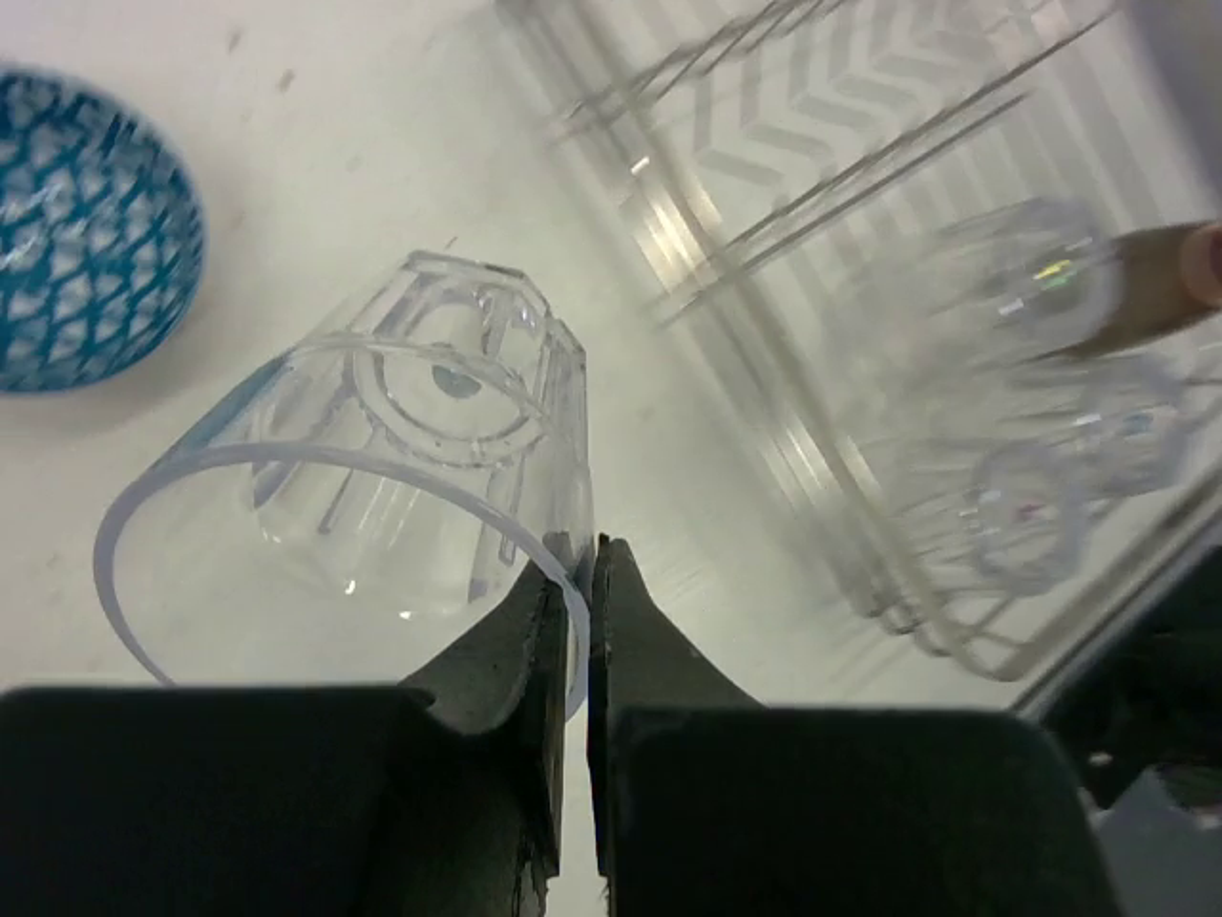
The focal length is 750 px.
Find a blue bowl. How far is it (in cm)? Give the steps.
Location: (84, 230)
Endpoints: (103, 94), (103, 379)
Apparent size = 379 - 94 = 285 px
Actual size: about 10.3 cm
Depth = focal length * actual size / apparent size = 750 * 10.3 / 285 = 27.1 cm
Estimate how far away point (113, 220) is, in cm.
30.0
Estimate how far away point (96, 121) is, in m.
0.273
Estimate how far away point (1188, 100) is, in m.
0.527
